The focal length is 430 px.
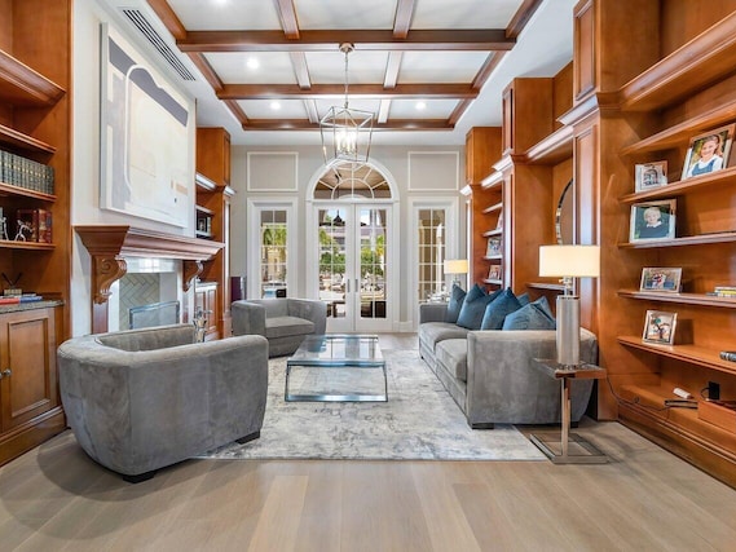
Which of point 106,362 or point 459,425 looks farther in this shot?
point 459,425

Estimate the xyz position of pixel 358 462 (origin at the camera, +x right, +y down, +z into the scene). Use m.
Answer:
(-0.06, 1.12, 2.59)

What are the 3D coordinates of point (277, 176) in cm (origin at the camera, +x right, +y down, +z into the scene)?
(-157, -173, 743)

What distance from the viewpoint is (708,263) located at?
2858mm

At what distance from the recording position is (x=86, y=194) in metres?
3.20

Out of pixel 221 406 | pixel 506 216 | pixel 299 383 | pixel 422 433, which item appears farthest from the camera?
pixel 506 216

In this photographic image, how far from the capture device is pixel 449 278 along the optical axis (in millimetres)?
7541

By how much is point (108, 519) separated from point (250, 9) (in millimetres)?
3955

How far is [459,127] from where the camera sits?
21.8 ft

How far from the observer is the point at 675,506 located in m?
2.18

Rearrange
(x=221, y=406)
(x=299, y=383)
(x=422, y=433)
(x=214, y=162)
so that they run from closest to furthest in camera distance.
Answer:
1. (x=221, y=406)
2. (x=422, y=433)
3. (x=299, y=383)
4. (x=214, y=162)

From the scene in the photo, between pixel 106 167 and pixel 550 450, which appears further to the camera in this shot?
pixel 106 167

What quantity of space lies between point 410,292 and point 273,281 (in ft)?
7.86

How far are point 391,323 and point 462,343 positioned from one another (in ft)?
12.3

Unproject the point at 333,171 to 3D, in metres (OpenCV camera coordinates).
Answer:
(-0.61, -1.82, 7.47)

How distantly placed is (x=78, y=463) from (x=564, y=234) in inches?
190

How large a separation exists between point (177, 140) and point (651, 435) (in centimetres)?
514

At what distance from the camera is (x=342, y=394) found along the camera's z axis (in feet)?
12.6

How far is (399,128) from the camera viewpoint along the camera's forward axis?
21.9 feet

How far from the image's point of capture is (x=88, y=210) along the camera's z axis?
3.23 metres

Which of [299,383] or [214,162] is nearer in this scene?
[299,383]

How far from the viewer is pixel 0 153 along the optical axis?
263 centimetres

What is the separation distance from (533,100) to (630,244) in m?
2.61
